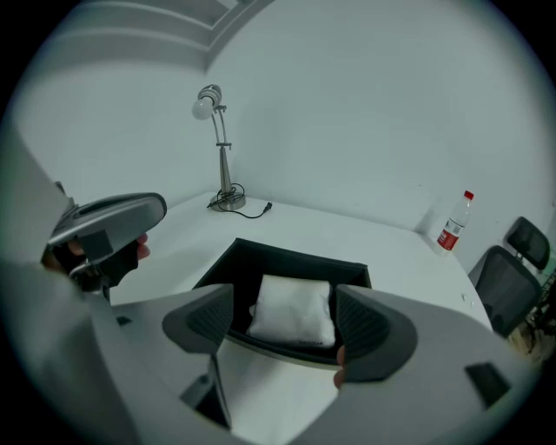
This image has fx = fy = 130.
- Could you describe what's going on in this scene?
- A gripper is reaching over a white table toward a black box with a soft white item in it. A silver desk lamp and a bottle with a red cap stand further back on the table, against a plain pale wall. Another gripper is visible on the left, and a dark chair sits off to the right.
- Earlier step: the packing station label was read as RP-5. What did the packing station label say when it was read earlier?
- The packing station label said RP-5.
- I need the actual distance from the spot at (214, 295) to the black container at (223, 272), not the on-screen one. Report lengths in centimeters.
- 11.5 cm
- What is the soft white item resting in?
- The soft white item is in the black box.
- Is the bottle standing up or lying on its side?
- Standing upright
